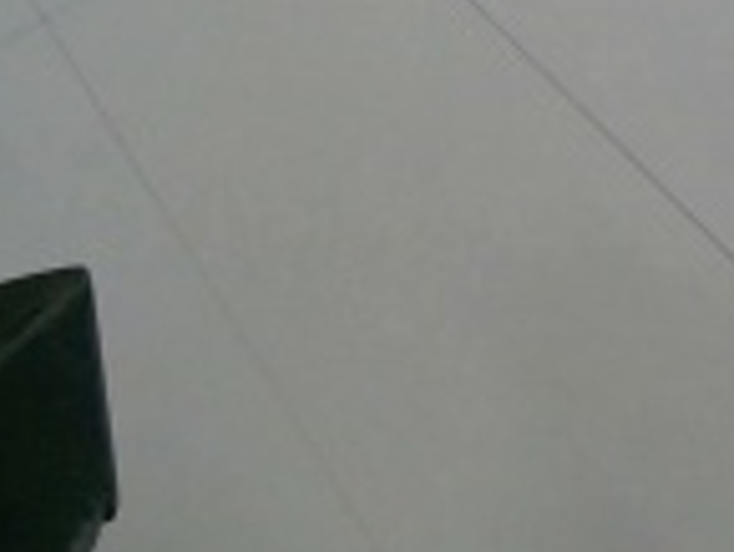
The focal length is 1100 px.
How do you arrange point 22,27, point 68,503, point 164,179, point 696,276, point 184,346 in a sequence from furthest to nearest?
point 22,27
point 164,179
point 184,346
point 696,276
point 68,503

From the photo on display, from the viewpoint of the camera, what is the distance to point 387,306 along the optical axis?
0.783 feet

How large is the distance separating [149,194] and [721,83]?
13.8 cm

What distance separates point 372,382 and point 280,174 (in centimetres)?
6.1

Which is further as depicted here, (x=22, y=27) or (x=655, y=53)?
(x=22, y=27)

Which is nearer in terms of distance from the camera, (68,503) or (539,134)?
(68,503)

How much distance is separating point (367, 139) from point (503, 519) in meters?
0.10

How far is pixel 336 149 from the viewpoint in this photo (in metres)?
0.27

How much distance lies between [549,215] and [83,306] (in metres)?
0.16

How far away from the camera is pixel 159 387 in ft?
0.80

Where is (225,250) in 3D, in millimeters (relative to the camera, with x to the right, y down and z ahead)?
(-31, -6, 259)

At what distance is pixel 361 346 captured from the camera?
0.773 ft

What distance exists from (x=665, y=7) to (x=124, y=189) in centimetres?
13.9

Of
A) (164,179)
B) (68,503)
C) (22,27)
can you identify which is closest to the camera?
(68,503)

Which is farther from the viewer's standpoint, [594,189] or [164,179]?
[164,179]

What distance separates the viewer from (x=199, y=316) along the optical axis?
252mm

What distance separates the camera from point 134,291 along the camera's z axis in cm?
26.0

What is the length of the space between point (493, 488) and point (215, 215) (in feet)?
0.32

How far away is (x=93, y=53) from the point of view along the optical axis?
1.000 ft

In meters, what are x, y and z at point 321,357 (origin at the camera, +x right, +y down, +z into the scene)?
(-0.009, 0.017, 0.237)

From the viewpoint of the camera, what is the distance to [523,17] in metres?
0.27

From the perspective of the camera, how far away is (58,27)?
1.030 ft

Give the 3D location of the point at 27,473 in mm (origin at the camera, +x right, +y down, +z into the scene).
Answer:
(-24, 14, 84)
